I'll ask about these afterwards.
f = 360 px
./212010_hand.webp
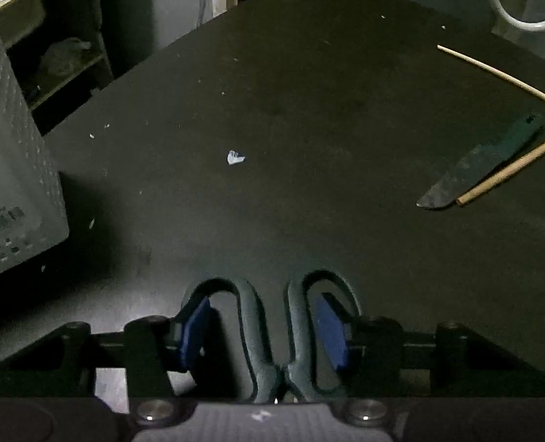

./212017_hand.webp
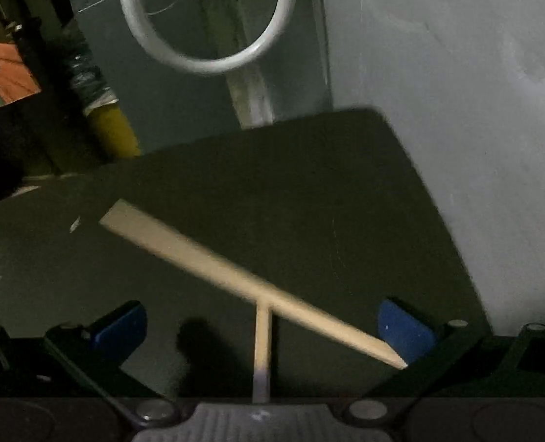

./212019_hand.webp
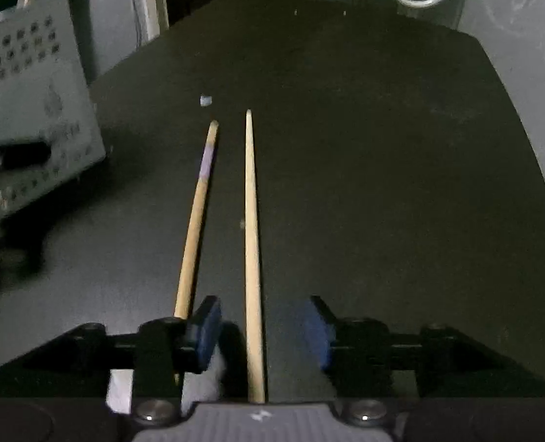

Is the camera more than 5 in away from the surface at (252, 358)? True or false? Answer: true
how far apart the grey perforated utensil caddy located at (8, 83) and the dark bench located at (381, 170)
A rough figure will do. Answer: 11 in
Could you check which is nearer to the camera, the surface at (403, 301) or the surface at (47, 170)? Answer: the surface at (403, 301)
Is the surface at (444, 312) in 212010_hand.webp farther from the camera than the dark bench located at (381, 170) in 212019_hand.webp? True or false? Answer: false
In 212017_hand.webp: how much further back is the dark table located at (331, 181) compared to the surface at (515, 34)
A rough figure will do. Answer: 4 in
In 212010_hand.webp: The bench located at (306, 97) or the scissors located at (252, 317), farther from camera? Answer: the bench
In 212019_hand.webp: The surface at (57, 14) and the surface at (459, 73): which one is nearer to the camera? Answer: the surface at (57, 14)
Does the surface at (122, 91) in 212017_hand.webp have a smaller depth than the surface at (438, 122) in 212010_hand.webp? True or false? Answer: false
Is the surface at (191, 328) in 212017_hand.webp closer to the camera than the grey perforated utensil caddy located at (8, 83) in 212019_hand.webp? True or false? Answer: true
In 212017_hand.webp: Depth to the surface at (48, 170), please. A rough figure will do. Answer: 57 in
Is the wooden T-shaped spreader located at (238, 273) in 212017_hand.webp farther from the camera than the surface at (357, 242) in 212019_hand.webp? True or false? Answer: false
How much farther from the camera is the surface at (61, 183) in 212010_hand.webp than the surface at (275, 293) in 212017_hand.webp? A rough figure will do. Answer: 3 in
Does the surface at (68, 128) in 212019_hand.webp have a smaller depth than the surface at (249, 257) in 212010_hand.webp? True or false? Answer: false
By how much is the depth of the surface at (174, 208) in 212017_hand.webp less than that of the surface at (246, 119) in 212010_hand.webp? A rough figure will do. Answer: 2 in
